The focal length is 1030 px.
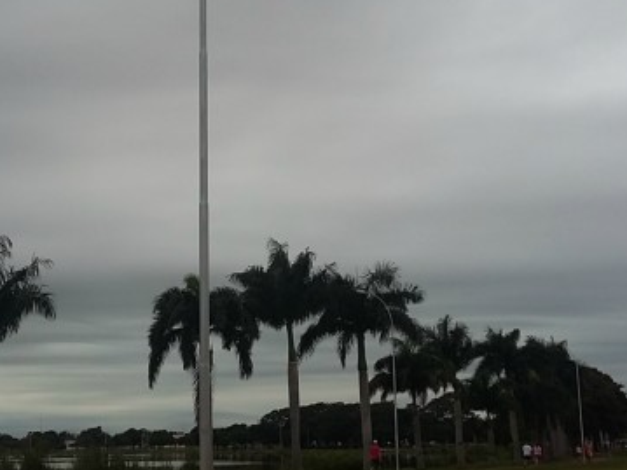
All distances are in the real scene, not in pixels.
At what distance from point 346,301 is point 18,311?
17977 millimetres

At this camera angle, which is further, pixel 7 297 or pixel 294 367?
pixel 294 367

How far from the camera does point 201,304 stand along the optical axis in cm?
1777

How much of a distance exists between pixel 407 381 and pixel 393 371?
28.1ft

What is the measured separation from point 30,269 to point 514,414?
46.5 meters

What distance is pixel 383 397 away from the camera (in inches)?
2586

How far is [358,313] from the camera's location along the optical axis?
52585 millimetres

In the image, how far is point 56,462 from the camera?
145 feet

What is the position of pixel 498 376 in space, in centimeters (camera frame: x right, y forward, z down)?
(1382, 7832, 1062)

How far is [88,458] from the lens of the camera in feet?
141

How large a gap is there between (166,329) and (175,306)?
3.77 ft

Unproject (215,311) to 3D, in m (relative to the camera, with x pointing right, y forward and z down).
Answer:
(-4.59, 48.20, 3.61)

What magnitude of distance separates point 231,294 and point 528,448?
105 feet

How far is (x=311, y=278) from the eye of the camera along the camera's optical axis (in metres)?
51.2

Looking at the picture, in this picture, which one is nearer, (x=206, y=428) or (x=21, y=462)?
(x=206, y=428)

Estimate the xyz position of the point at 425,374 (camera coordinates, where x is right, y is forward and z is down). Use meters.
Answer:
(6.74, 62.97, 8.47)

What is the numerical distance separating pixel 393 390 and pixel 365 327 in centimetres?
694

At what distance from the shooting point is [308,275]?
51331 mm

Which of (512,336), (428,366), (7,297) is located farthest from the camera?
(512,336)

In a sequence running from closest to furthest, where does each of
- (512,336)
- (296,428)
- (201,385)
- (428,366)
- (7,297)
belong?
(201,385)
(7,297)
(296,428)
(428,366)
(512,336)

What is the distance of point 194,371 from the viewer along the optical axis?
47.7m

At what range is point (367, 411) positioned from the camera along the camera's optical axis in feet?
170
